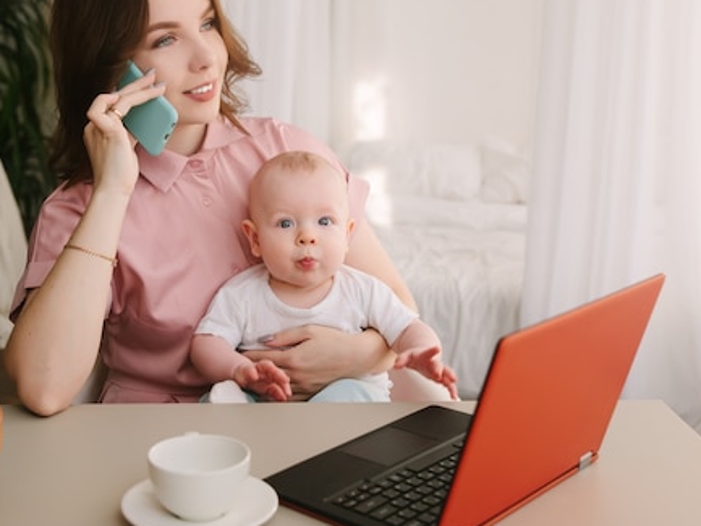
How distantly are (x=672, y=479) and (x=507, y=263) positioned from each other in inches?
93.2

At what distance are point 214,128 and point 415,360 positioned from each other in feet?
1.94

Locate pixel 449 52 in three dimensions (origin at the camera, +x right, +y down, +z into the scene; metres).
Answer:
(0.48, -1.03, 4.97)

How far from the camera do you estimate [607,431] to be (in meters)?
1.21

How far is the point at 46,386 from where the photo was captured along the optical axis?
47.1 inches

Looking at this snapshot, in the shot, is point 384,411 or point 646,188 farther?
point 646,188

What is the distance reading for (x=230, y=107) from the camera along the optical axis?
180 cm

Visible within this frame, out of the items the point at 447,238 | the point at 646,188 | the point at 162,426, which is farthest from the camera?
the point at 447,238

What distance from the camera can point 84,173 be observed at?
1.58 metres

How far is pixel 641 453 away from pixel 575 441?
0.14 m

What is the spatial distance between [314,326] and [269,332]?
0.07 m

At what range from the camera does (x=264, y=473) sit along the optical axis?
1.04 meters

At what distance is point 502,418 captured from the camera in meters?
0.85

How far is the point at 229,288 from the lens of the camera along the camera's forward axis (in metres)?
1.56

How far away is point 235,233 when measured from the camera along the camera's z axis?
1.65m

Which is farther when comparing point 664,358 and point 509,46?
point 509,46

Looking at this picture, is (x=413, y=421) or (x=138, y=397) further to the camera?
(x=138, y=397)

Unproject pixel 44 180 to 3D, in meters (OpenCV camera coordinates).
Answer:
(-1.59, -0.43, 5.19)

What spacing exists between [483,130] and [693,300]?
7.46ft

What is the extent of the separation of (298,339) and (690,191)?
5.49ft

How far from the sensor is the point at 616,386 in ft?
3.50

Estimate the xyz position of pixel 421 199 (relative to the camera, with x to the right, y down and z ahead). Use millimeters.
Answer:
(291, -259, 4171)

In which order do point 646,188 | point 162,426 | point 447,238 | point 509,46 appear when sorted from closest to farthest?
point 162,426 → point 646,188 → point 447,238 → point 509,46
